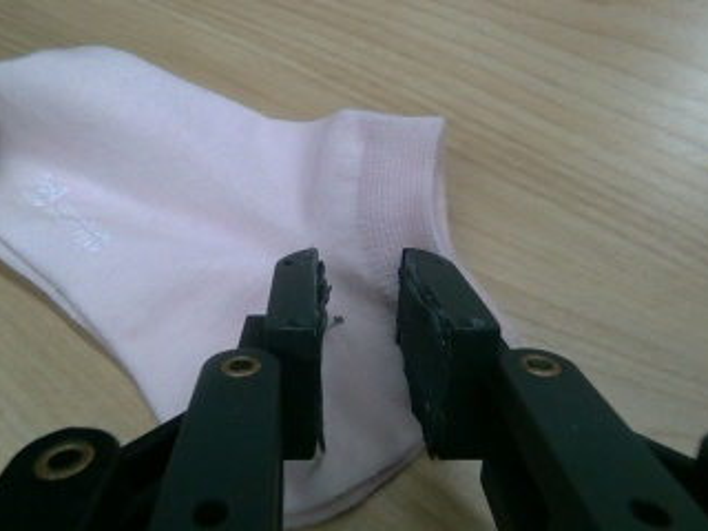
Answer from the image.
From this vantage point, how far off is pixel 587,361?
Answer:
10.9 centimetres.
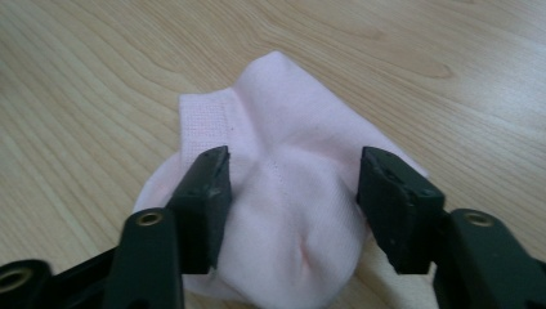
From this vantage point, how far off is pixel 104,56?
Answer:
15.3 centimetres.
